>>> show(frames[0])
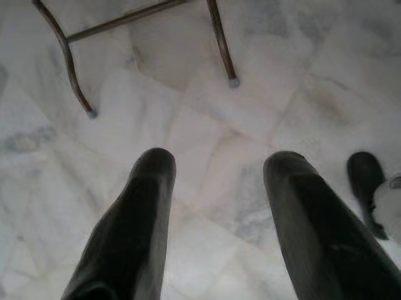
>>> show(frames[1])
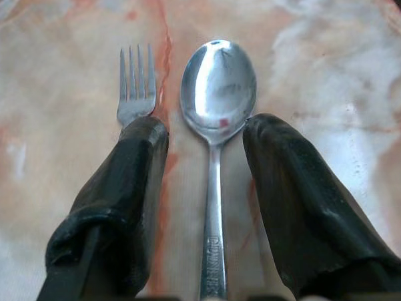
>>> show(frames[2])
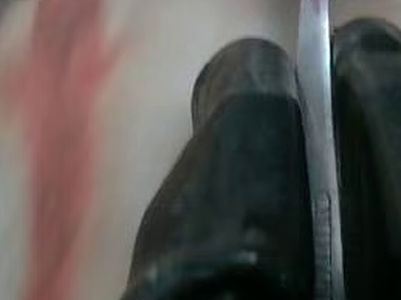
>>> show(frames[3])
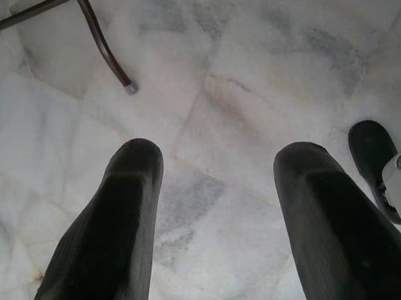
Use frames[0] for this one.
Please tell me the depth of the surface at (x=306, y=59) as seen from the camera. 0.608 metres
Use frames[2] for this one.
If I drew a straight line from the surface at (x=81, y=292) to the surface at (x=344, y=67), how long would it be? 0.053 metres
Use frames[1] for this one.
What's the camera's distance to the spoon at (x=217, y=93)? 0.133 metres
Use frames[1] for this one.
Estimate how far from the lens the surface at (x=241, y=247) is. 0.098 metres
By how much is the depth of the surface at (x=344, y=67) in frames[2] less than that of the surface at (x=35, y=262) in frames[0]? 0.767 metres
